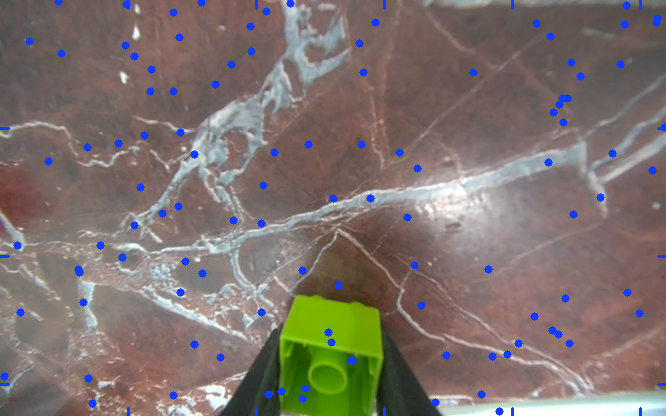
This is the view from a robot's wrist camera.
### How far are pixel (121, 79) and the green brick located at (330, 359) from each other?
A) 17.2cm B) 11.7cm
B) 11.7cm

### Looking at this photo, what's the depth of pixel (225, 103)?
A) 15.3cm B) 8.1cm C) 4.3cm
B) 8.1cm

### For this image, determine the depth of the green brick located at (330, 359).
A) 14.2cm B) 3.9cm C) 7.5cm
C) 7.5cm

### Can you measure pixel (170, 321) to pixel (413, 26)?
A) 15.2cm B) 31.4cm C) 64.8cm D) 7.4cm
A) 15.2cm

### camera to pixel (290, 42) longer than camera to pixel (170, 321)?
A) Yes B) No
B) No

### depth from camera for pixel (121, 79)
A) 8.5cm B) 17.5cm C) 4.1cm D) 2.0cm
A) 8.5cm

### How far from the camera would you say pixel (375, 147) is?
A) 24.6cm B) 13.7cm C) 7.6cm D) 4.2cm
C) 7.6cm

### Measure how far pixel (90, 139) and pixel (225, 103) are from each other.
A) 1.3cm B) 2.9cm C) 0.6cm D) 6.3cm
D) 6.3cm

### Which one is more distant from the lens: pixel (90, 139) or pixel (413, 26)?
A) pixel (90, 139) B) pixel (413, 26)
A) pixel (90, 139)

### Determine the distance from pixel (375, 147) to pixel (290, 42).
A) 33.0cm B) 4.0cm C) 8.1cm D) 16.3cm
B) 4.0cm

